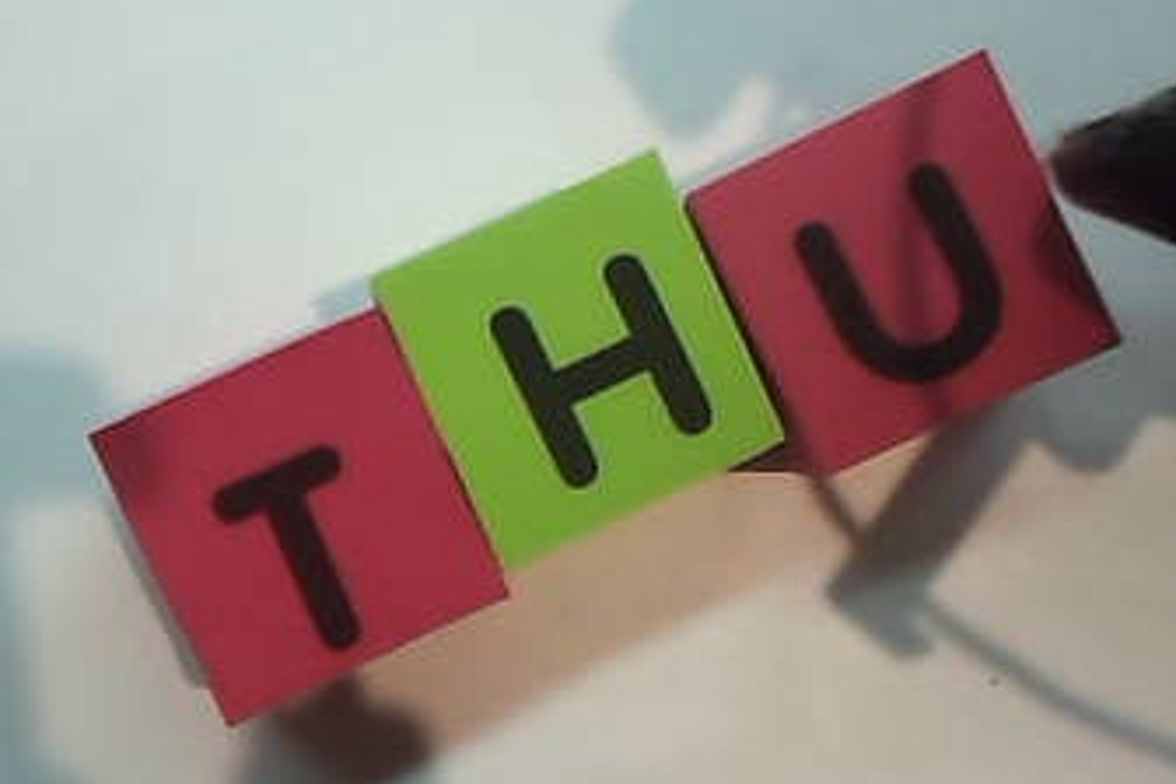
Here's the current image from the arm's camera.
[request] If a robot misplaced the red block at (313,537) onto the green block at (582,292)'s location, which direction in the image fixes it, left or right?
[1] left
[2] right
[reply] 1
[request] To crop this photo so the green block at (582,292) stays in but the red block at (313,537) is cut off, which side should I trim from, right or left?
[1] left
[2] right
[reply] 1
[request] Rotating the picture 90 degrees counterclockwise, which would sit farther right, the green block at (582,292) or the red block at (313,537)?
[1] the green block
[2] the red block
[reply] 2
